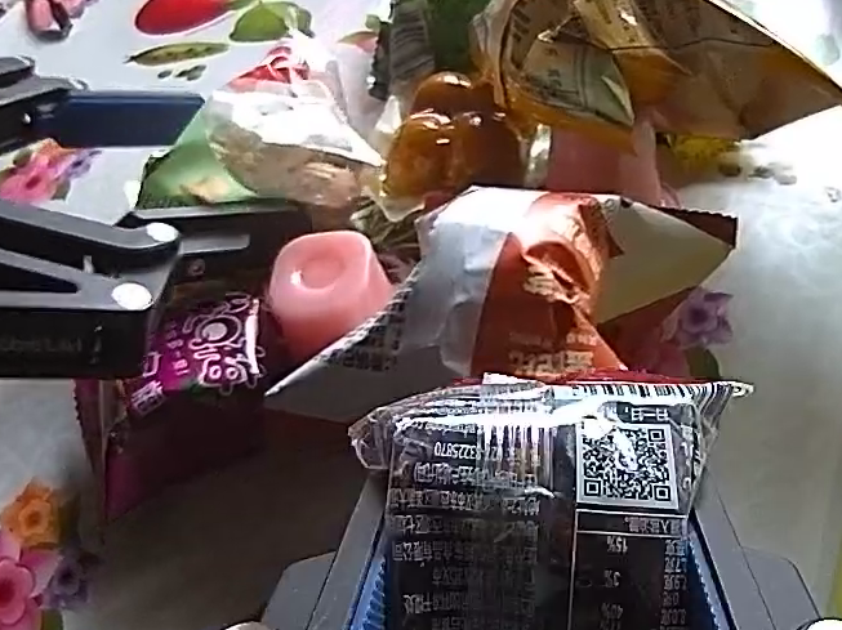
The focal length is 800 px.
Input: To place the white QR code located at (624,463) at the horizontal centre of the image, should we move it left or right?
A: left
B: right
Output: A
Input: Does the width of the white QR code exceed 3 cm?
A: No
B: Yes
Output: A
